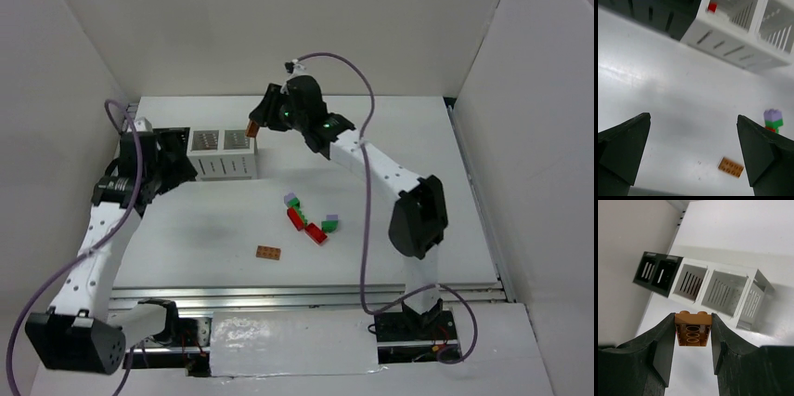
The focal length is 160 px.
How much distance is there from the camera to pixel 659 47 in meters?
0.340

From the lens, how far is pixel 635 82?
330 mm

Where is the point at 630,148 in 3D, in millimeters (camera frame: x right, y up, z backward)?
(-45, -35, -110)

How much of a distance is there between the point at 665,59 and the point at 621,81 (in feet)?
0.325

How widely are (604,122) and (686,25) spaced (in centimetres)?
24.2

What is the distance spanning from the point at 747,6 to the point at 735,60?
109 mm

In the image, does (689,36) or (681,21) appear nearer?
(681,21)

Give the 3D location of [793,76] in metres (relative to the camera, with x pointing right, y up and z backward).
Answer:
(0.275, 0.061, -0.445)

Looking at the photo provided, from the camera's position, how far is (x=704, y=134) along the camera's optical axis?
0.379 meters

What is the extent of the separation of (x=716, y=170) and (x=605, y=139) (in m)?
0.362

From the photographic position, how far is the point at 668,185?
36.3cm

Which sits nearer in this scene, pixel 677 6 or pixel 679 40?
pixel 677 6

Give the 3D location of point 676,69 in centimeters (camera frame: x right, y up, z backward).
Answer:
(-4.2, 6.3, -35.2)

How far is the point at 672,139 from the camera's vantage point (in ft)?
1.180

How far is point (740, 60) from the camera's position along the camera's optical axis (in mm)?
340

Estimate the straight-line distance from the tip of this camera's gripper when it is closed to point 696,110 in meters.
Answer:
0.222

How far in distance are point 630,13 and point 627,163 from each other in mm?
274

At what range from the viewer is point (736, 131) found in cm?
40.4

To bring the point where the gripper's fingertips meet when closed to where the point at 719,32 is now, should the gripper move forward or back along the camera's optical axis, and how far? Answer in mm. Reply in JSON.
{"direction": "forward", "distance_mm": 97}

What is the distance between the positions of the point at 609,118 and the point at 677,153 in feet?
0.533

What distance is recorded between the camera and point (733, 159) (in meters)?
0.406

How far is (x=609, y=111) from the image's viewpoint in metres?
0.320

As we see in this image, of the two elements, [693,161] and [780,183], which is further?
[693,161]

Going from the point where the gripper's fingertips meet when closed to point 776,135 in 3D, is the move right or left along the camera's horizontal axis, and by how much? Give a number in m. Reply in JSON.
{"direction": "right", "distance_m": 0.050}

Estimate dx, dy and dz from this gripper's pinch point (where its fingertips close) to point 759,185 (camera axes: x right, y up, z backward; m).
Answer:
(0.040, -0.033, 0.058)

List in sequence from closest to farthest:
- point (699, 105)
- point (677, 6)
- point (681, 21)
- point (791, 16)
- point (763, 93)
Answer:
point (677, 6) → point (681, 21) → point (791, 16) → point (699, 105) → point (763, 93)

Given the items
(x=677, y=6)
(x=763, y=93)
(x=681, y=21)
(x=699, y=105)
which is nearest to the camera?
(x=677, y=6)
